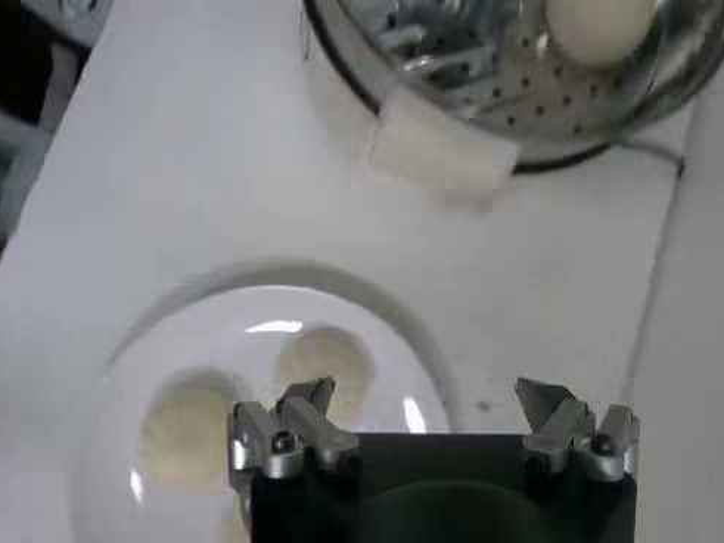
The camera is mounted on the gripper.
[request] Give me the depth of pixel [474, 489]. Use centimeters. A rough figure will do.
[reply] About 13 centimeters
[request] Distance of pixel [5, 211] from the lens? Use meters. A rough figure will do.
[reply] About 0.90 meters
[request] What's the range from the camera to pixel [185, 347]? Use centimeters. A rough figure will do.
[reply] About 41 centimeters
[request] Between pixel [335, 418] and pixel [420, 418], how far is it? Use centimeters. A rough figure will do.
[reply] About 8 centimeters
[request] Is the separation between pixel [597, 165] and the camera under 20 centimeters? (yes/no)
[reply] No
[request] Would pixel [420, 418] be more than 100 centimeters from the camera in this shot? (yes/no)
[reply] No
